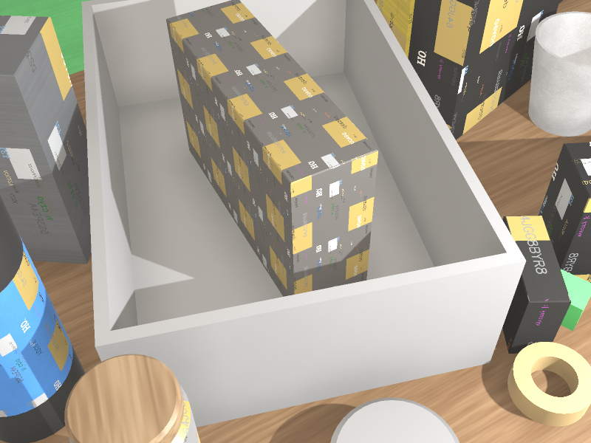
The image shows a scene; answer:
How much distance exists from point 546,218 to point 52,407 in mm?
401

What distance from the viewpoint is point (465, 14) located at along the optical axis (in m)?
0.571

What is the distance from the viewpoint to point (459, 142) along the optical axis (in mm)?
678

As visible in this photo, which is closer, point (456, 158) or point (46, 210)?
point (456, 158)

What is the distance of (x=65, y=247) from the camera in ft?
1.868

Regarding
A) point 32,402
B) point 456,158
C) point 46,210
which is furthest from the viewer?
point 46,210

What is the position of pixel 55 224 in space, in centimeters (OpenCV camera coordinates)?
(-19.0, 0.2, 54.8)

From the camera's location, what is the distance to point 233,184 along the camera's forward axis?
0.566 metres

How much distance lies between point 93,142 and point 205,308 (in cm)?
15.3

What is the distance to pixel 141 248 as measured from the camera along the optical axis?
591 millimetres

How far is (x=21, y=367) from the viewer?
0.421 m

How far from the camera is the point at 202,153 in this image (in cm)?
62.5

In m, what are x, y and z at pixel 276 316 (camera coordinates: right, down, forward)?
(-0.011, 0.056, 0.407)

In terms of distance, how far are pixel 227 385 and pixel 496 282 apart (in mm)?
184

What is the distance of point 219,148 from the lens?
0.562m

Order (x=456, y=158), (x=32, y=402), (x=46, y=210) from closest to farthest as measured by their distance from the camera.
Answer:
(x=32, y=402)
(x=456, y=158)
(x=46, y=210)

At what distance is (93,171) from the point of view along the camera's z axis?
0.486 metres

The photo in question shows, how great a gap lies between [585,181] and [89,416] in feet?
1.201

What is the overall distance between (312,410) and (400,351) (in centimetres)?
7.7

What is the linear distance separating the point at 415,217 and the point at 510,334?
13.3 cm

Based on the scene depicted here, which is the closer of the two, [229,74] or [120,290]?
[120,290]

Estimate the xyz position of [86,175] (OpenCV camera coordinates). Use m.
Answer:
(-0.172, -0.038, 0.572)

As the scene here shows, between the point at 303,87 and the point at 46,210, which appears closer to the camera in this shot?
the point at 303,87
